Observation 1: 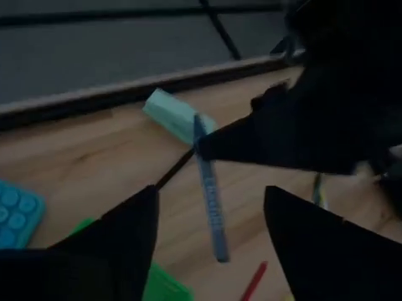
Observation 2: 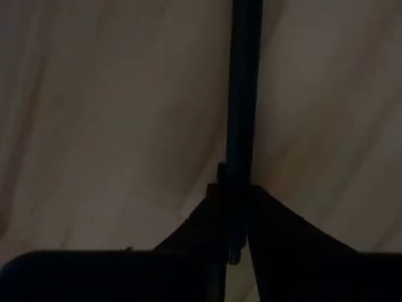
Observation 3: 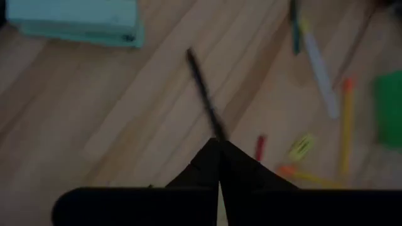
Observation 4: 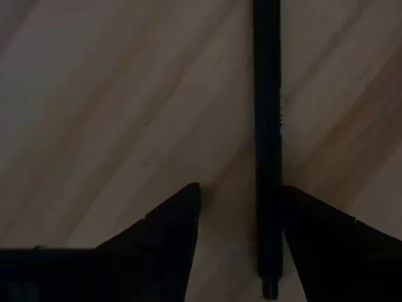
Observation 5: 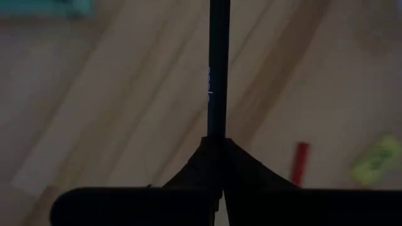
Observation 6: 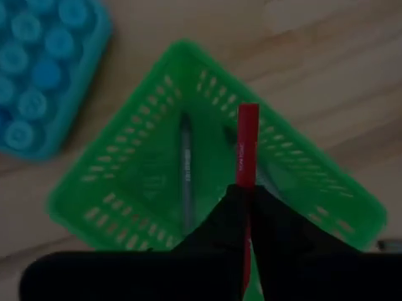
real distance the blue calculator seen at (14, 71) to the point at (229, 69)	131 millimeters
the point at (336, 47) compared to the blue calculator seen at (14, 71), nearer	the blue calculator seen at (14, 71)
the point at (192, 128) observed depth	193 millimeters
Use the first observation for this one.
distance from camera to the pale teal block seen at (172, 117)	418 millimeters
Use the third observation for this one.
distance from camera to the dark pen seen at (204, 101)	267 millimeters
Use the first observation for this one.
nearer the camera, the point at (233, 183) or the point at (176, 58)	the point at (233, 183)
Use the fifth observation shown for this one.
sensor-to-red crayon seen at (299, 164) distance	178 millimeters
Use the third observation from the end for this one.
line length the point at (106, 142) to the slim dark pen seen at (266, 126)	59 millimeters
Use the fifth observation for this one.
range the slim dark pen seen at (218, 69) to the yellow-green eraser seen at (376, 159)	188 millimeters
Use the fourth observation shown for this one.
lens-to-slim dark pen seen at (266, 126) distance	100 millimeters
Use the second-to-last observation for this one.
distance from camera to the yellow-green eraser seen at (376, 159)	186 millimeters
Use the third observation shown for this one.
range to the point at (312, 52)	326 millimeters
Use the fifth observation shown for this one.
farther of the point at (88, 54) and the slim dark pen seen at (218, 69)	the point at (88, 54)
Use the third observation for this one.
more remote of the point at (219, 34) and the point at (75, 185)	the point at (219, 34)
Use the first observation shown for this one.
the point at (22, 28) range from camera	1338 millimeters
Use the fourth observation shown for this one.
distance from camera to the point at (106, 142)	101 millimeters
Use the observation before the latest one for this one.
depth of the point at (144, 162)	161 millimeters
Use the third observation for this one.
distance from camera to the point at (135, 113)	239 millimeters
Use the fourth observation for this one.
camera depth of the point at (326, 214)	76 millimeters
